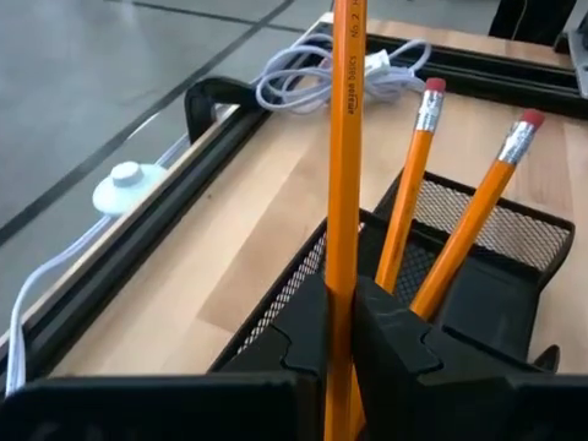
i need the depth for the spot at pixel (124,49)
Options: 236.1 centimeters | 146.1 centimeters | 381.7 centimeters | 616.9 centimeters
=> 236.1 centimeters
Tell me the distance from the camera to the spot at pixel (115,49).
Options: 141.1 centimeters | 235.9 centimeters
=> 235.9 centimeters
Tell me the distance from the viewpoint to the spot at pixel (185,311).
Options: 23.7 centimeters | 11.0 centimeters
=> 23.7 centimeters
How far away does the spot at pixel (347,358) sit from the point where this was shot?
Options: 9.5 centimeters | 4.4 centimeters
=> 9.5 centimeters
Where along the depth axis is the spot at pixel (494,42), counting from the camera?
Options: 50.7 centimeters | 80.4 centimeters | 31.9 centimeters
=> 50.7 centimeters
